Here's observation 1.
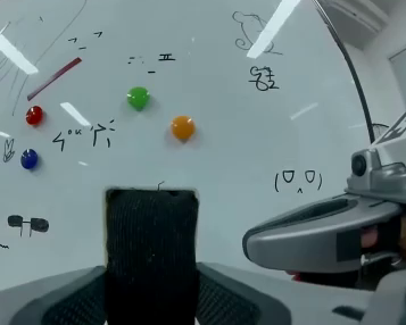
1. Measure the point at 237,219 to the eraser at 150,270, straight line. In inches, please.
about 6.7 inches
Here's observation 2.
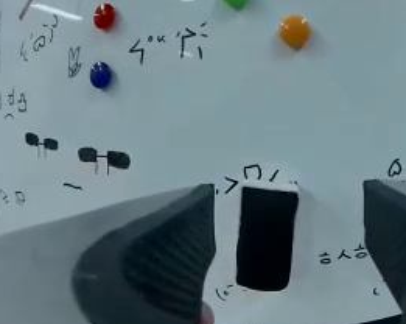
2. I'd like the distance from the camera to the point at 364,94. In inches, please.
about 7.0 inches
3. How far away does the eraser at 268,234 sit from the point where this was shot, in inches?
about 8.9 inches
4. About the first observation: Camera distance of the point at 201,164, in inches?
about 8.8 inches
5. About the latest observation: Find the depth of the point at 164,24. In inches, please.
about 9.0 inches
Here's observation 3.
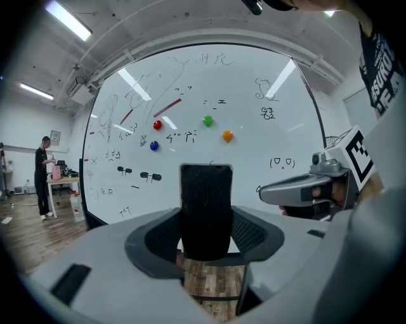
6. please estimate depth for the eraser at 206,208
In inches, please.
about 3.1 inches
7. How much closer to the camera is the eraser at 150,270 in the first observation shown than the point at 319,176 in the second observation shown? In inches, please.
5.9 inches
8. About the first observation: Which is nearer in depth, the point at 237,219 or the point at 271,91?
the point at 237,219
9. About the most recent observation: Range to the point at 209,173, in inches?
about 3.3 inches
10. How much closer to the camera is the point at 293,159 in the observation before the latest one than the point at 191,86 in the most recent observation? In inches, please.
2.2 inches
